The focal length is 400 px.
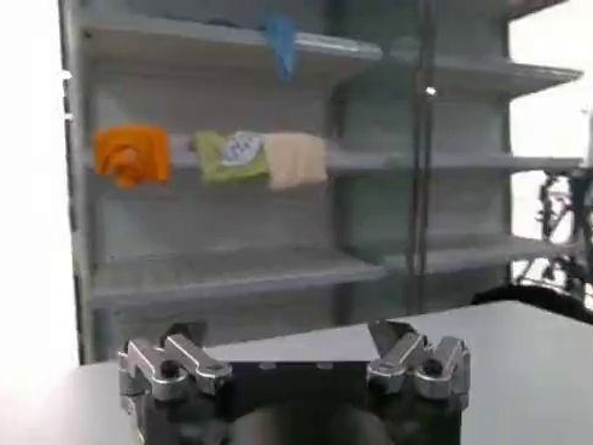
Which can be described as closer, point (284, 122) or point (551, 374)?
point (551, 374)

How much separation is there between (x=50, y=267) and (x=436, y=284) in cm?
164.6

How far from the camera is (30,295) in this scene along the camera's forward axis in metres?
1.429

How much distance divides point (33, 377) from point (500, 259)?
1.552 meters

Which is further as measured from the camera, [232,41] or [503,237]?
[503,237]

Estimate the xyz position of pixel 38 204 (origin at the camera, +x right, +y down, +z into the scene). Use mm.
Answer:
(-965, -66, 1408)

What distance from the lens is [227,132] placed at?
1478 mm

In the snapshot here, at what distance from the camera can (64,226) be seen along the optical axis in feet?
4.726

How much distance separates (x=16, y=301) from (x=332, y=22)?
1.629 metres

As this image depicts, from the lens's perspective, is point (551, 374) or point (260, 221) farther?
point (260, 221)

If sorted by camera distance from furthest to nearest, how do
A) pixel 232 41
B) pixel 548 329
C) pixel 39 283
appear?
pixel 39 283, pixel 232 41, pixel 548 329

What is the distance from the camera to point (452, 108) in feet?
6.065

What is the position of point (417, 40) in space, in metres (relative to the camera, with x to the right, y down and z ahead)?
(0.355, -0.539, 1.214)

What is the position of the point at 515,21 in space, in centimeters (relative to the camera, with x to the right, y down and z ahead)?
(99.0, -91.5, 189.8)

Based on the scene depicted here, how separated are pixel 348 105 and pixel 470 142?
2.258 ft

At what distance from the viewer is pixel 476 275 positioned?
6.506ft

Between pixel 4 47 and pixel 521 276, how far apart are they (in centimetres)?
250.2

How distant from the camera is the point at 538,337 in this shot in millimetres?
624

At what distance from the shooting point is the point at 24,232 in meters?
1.402

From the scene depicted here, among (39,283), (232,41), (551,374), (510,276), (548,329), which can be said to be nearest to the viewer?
(551,374)

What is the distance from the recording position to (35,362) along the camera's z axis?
57.29 inches

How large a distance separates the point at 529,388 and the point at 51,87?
1624mm

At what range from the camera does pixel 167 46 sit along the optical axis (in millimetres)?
1123
